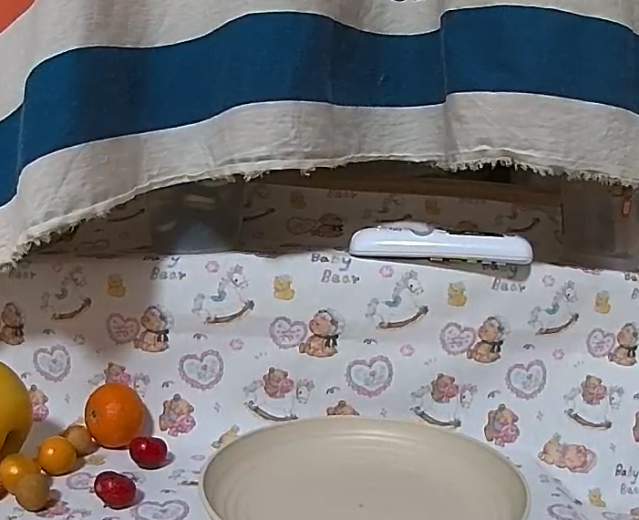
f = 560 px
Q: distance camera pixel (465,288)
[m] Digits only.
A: 0.422
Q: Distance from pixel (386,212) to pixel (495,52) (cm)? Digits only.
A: 21.8
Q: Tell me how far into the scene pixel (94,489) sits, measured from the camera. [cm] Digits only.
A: 30.3
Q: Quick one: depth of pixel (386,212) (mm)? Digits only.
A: 545
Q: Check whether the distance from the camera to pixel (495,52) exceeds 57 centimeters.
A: No.
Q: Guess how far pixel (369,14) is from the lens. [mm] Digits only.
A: 436
